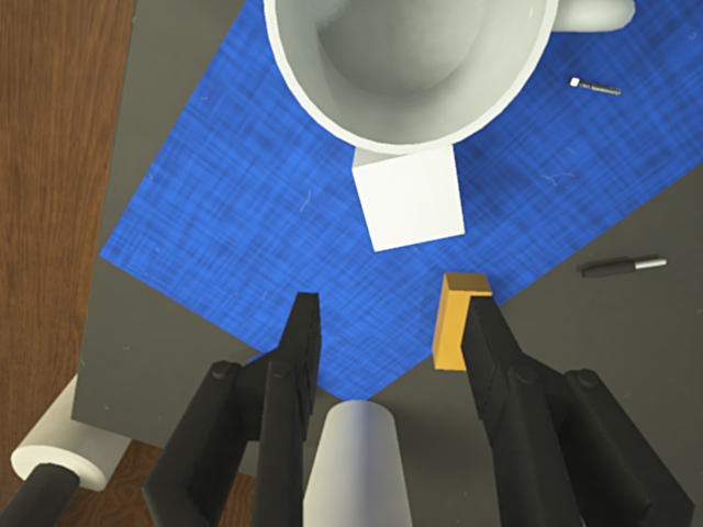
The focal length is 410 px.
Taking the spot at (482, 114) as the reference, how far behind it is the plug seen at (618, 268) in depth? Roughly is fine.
About 0.12 m.

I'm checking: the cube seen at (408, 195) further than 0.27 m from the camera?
No.

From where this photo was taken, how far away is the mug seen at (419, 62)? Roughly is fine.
About 0.20 m.

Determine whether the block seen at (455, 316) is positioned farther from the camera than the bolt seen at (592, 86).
Yes.

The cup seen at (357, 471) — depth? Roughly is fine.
About 0.28 m.

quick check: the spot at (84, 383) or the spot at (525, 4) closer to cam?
The spot at (525, 4).

